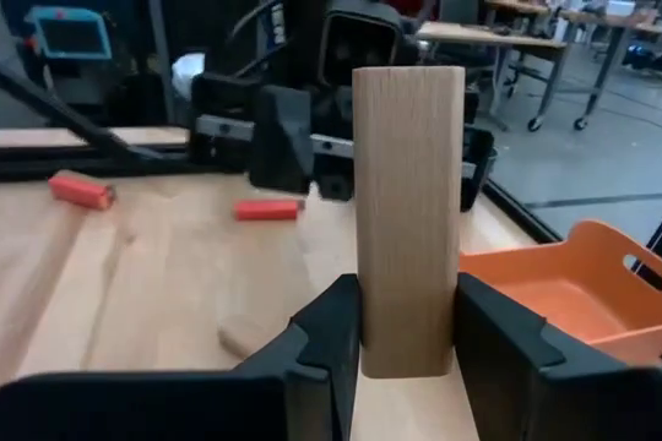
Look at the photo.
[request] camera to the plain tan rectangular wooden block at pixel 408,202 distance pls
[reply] The plain tan rectangular wooden block at pixel 408,202 sits about 9.3 centimetres away.
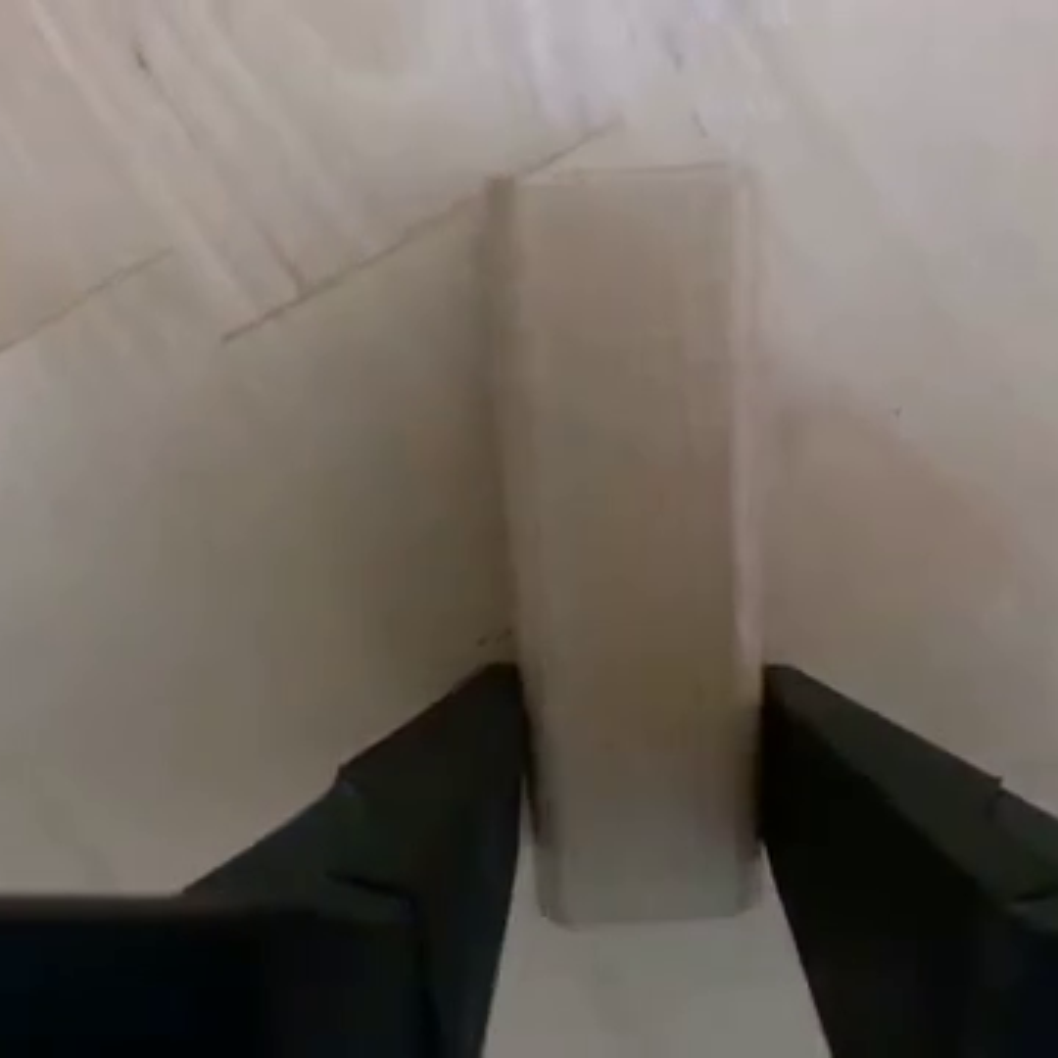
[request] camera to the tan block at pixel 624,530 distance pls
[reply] The tan block at pixel 624,530 sits about 8.9 centimetres away.
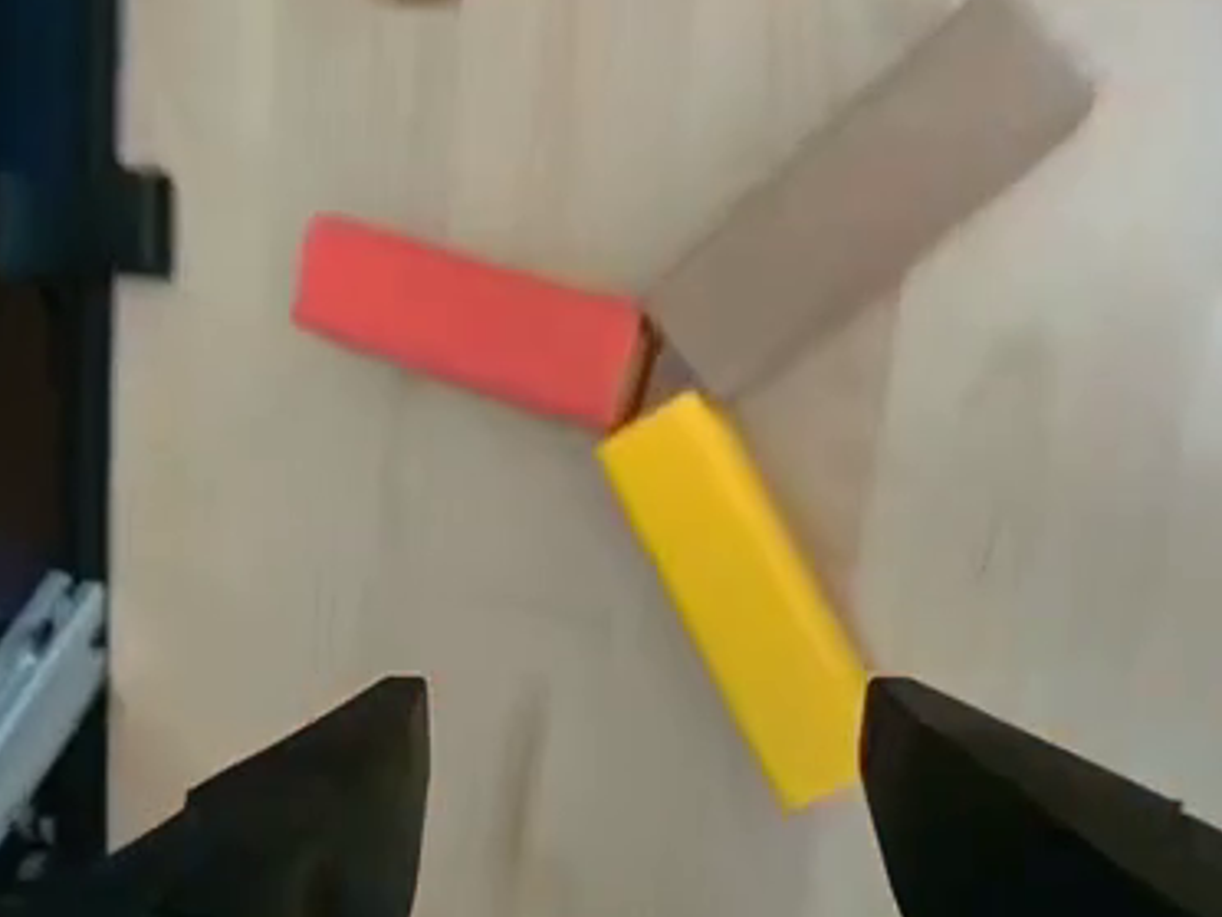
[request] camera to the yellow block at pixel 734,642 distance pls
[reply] The yellow block at pixel 734,642 sits about 18.7 centimetres away.
